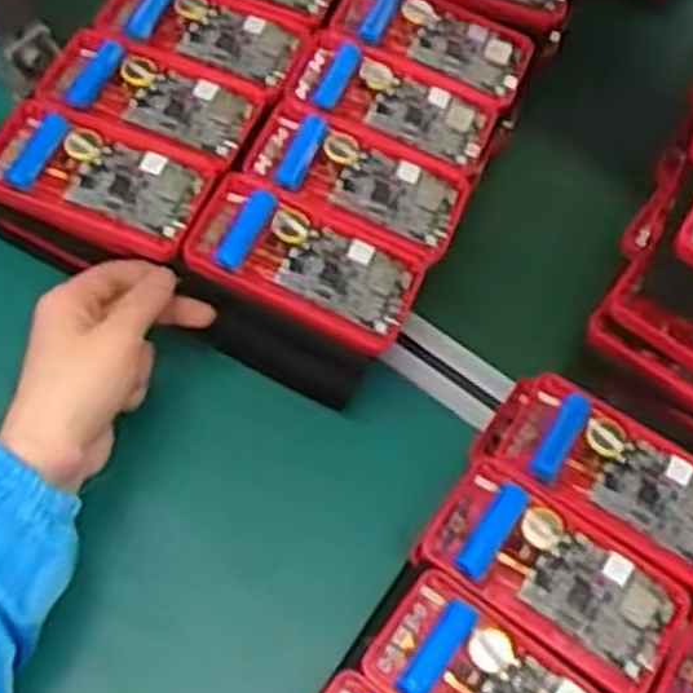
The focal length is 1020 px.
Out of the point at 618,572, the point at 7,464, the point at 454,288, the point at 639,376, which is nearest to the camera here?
the point at 7,464

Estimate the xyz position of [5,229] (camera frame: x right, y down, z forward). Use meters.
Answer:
(-0.213, -0.073, 0.622)

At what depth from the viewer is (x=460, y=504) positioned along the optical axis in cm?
52.3

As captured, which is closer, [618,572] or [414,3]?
[618,572]

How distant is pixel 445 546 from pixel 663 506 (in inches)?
4.59

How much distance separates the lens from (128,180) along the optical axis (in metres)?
0.559

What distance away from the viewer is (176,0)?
0.619 meters

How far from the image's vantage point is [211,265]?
536 millimetres

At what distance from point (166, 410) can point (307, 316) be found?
3.92 inches

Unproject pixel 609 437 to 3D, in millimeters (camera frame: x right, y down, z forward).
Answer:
(137, 47, 543)

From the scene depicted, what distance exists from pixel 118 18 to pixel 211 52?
0.061m

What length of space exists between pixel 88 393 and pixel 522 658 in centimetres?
24.1

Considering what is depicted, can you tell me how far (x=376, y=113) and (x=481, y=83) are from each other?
7.3cm

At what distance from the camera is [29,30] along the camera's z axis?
63.9 cm

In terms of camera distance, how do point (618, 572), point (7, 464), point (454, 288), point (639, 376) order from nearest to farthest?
point (7, 464), point (618, 572), point (639, 376), point (454, 288)

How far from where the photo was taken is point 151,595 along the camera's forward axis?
0.603 meters

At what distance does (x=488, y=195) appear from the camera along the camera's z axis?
684 mm

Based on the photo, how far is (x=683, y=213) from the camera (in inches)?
21.39

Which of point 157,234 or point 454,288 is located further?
point 454,288

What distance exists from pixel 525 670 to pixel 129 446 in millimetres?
240

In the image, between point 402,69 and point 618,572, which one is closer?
point 618,572

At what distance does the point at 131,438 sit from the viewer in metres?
0.568

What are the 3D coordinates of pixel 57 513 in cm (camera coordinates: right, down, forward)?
(-13.6, 7.9, 47.7)
